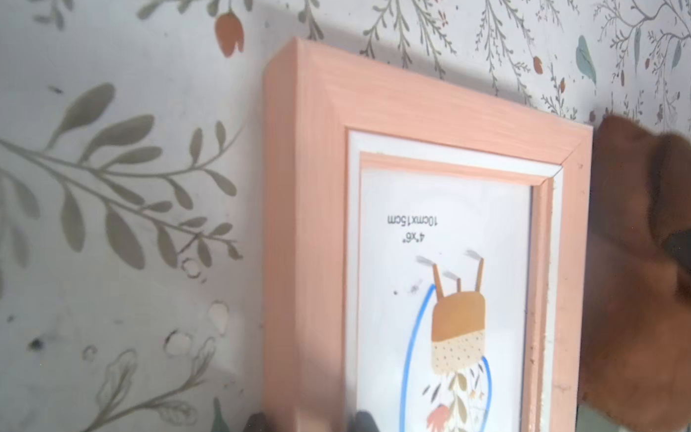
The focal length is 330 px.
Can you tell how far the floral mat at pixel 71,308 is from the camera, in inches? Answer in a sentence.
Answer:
In this image, the depth of the floral mat at pixel 71,308 is roughly 2.6 inches.
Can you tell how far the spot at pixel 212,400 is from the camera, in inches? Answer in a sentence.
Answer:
In this image, the depth of the spot at pixel 212,400 is roughly 3.2 inches.
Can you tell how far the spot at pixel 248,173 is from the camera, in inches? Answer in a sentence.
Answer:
In this image, the depth of the spot at pixel 248,173 is roughly 3.5 inches.
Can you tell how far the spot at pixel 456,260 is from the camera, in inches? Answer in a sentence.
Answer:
In this image, the depth of the spot at pixel 456,260 is roughly 4.8 inches.
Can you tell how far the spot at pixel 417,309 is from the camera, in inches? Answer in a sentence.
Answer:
In this image, the depth of the spot at pixel 417,309 is roughly 4.4 inches.
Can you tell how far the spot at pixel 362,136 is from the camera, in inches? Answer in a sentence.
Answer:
In this image, the depth of the spot at pixel 362,136 is roughly 3.6 inches.
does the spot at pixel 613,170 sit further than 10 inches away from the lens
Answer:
no
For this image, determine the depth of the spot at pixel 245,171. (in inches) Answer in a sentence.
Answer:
The spot at pixel 245,171 sits 3.4 inches from the camera.
